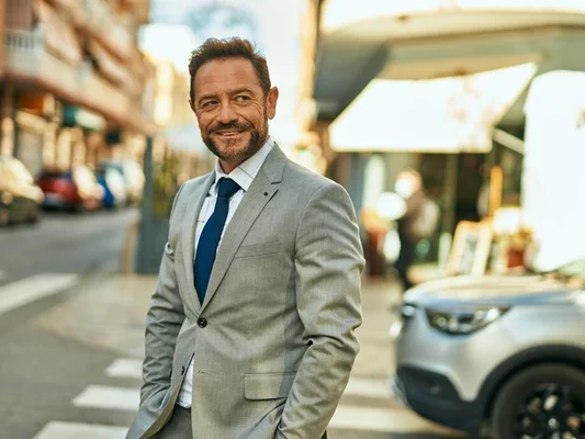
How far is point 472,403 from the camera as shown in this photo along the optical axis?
5.07m

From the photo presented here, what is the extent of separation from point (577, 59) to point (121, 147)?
49930mm

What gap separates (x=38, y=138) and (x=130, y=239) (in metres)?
23.6

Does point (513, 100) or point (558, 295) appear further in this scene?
point (513, 100)

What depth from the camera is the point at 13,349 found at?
801cm

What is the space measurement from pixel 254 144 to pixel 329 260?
400 mm

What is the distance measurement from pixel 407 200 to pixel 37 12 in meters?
24.6

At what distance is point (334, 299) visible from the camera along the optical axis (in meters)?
2.29

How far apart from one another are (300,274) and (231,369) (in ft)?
1.01

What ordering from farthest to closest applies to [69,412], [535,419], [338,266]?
[69,412], [535,419], [338,266]

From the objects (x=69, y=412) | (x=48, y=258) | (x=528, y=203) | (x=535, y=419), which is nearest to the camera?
(x=535, y=419)

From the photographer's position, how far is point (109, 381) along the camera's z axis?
7.03 metres

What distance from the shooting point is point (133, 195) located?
39706mm

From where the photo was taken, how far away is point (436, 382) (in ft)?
17.1

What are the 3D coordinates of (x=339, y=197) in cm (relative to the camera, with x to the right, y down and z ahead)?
(13, -6, 237)

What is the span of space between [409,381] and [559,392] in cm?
92

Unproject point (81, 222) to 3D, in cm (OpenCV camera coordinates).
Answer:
(-622, 8, 2654)

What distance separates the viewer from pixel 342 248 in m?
2.33

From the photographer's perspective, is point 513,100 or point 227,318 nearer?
point 227,318

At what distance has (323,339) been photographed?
2251mm

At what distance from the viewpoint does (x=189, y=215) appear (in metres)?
2.57

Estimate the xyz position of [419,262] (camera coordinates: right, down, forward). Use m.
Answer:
(2.50, 0.85, 17.51)
